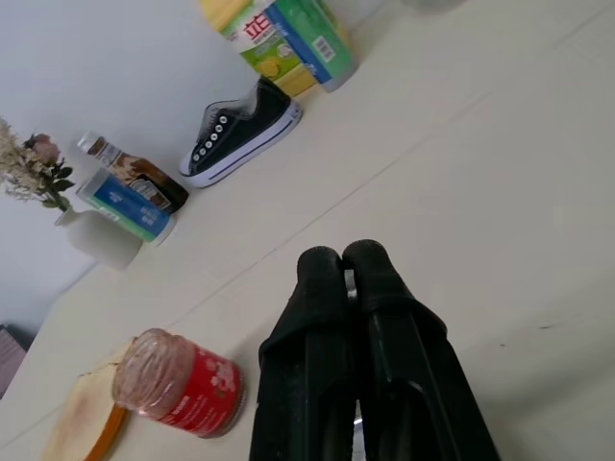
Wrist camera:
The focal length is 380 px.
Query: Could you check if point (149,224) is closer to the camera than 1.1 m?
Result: yes
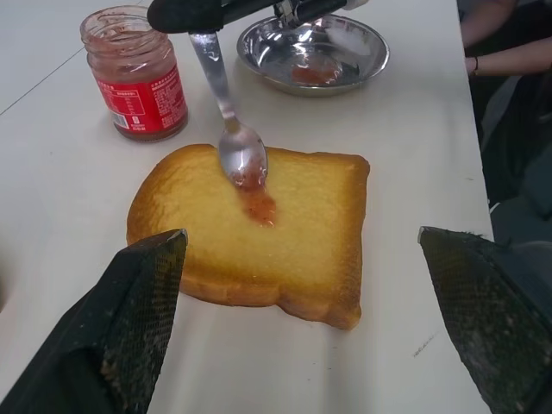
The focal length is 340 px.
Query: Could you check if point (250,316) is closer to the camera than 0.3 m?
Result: yes
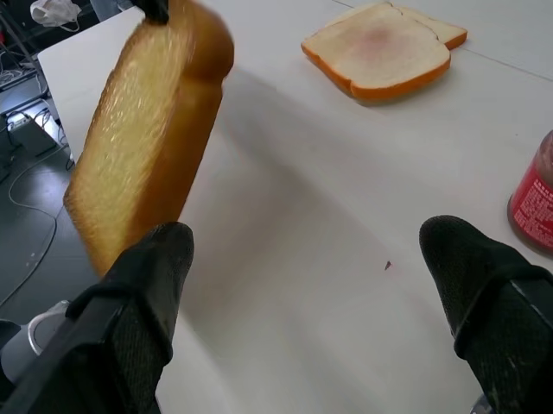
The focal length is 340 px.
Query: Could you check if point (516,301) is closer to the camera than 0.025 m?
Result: no
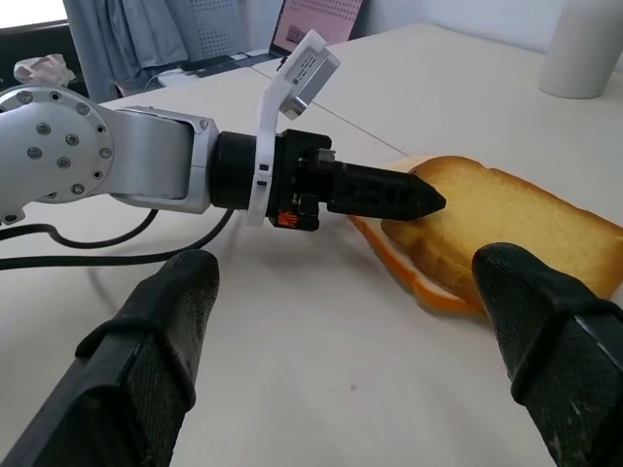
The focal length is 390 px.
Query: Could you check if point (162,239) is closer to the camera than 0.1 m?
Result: no
